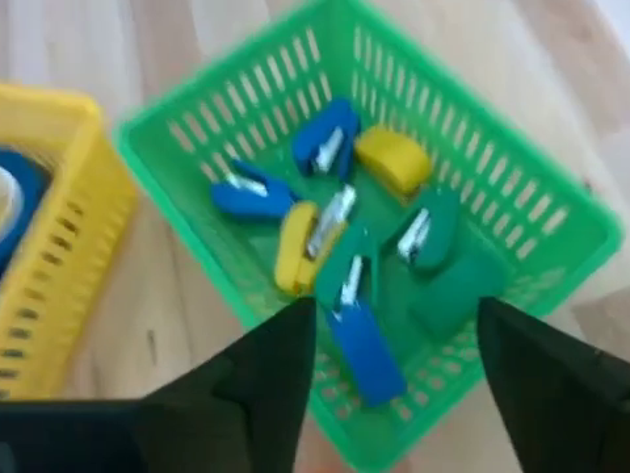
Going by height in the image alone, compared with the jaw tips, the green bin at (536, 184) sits higher.
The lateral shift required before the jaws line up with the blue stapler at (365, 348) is 9 millimeters to the left.
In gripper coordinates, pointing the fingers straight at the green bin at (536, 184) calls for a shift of 52 millimeters to the right and 23 millimeters up.
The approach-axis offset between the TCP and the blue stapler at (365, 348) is 37 millimeters.
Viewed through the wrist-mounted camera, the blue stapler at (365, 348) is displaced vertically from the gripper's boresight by 35 millimeters down.
